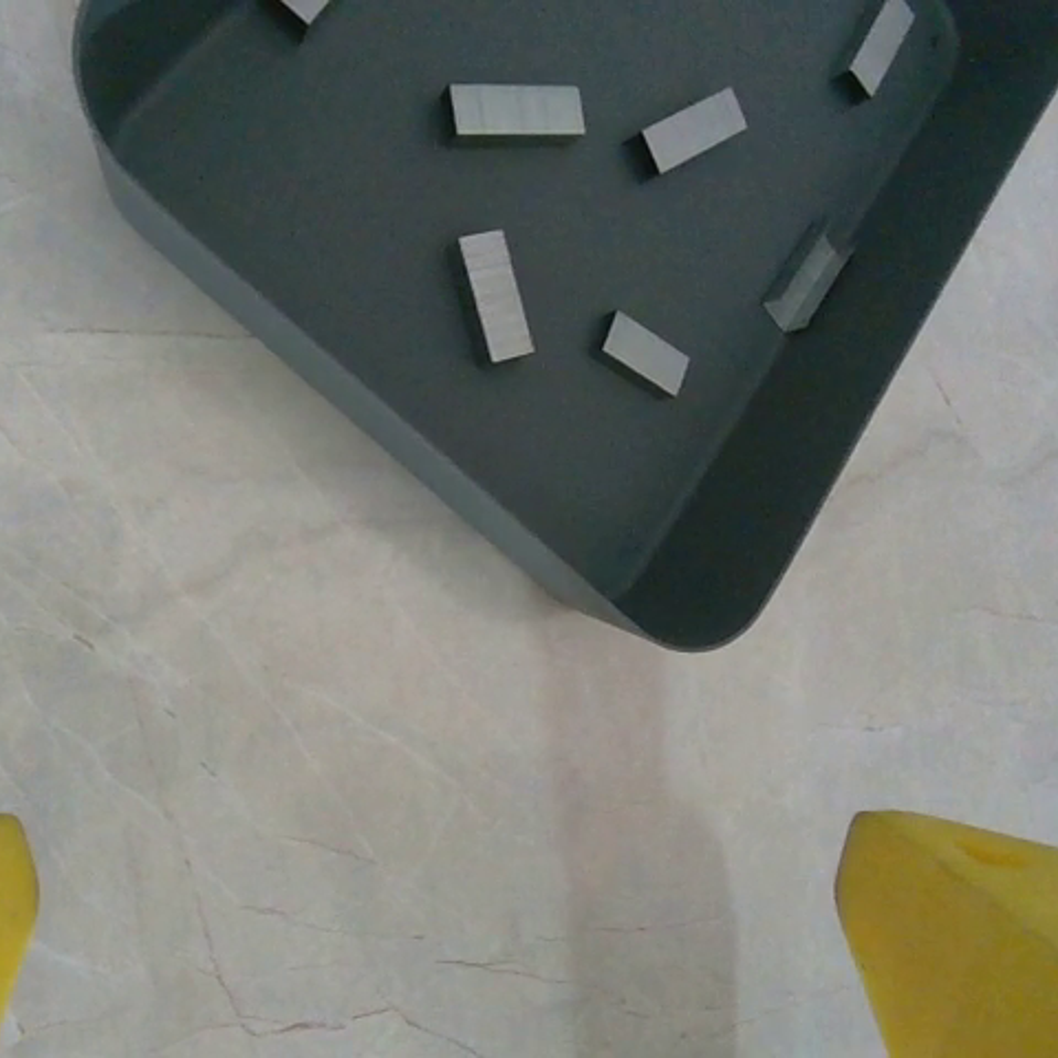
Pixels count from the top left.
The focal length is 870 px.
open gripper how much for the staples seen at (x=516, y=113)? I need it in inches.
0.5
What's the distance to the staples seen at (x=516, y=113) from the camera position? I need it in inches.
8.4
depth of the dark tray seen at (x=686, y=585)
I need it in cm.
22.2
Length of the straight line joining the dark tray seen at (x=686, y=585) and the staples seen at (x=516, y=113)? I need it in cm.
12.6
